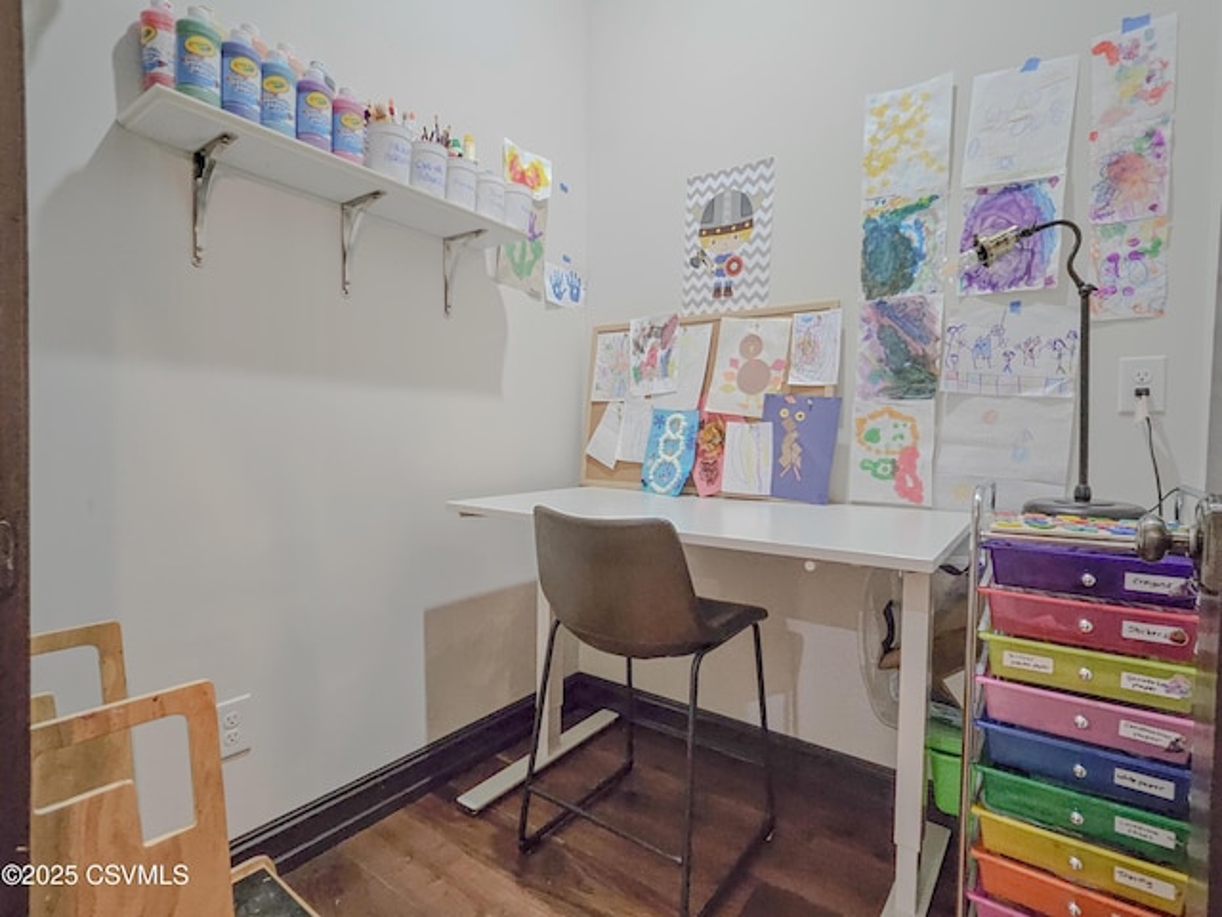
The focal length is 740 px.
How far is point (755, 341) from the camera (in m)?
2.077
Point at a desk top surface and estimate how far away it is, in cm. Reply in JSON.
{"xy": [760, 526], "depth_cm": 157.1}
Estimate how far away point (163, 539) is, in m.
1.457
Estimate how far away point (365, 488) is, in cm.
179.5
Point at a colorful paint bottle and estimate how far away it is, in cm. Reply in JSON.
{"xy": [241, 75], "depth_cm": 137.8}
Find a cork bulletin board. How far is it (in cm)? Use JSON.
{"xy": [713, 379], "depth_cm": 214.6}
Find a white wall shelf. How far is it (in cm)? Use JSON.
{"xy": [304, 174], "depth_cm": 155.4}
